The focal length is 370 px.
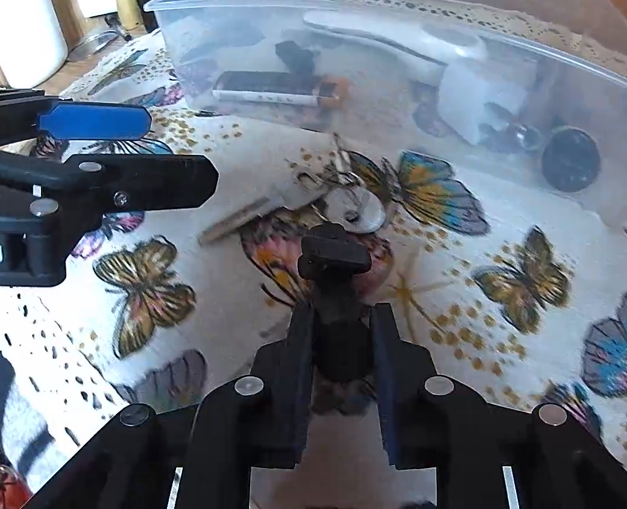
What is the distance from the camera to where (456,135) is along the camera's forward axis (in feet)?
0.50

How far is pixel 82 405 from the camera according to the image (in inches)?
4.50

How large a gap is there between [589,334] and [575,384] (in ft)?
0.07

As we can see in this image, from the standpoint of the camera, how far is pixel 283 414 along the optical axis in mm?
76

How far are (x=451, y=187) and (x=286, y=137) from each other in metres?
0.09

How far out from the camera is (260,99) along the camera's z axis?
17.9 cm

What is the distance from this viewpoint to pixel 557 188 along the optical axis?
14.8 centimetres

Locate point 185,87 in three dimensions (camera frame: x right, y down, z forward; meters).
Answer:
(-0.076, -0.095, 0.193)

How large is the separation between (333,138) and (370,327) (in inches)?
4.16

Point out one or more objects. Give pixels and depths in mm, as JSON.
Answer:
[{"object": "dark coin", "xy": [570, 160], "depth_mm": 131}, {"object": "white block", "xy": [480, 97], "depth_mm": 129}, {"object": "battery", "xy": [282, 91], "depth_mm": 169}]

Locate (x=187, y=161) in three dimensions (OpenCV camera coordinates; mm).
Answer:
(-41, -30, 113)

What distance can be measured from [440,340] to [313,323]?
4.7cm

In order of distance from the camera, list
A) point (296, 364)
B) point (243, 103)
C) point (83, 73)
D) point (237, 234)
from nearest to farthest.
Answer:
point (296, 364), point (237, 234), point (243, 103), point (83, 73)

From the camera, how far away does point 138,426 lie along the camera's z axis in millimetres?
68

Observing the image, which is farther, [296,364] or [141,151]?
[141,151]

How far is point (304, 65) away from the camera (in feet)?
0.49

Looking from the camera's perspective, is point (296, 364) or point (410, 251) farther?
point (410, 251)

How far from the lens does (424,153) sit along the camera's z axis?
0.17m
